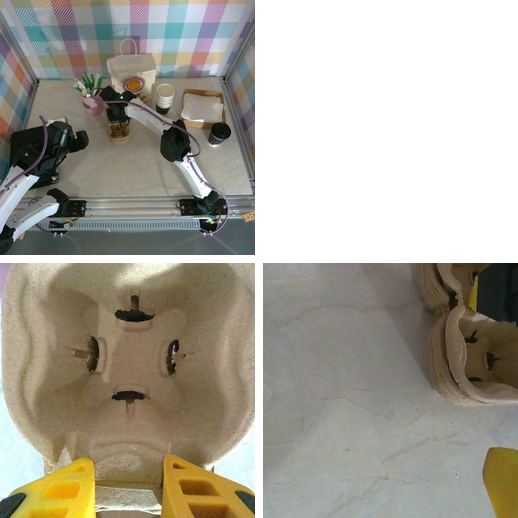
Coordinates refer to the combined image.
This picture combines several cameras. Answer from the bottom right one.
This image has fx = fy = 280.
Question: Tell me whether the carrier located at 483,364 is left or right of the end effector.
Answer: Right.

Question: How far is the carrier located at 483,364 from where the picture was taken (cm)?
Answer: 32.6 centimeters.

